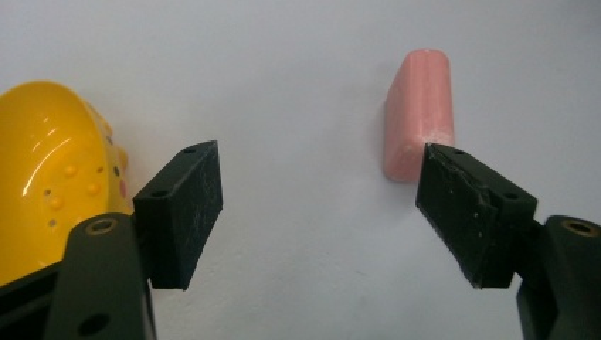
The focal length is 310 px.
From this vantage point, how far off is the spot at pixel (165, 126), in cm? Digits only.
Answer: 23.1
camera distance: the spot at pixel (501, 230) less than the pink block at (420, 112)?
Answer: yes
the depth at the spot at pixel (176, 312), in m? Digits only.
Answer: 0.182
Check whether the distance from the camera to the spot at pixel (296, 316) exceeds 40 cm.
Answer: no
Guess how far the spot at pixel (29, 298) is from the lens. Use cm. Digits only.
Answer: 6.2
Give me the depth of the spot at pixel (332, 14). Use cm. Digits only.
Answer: 28.3
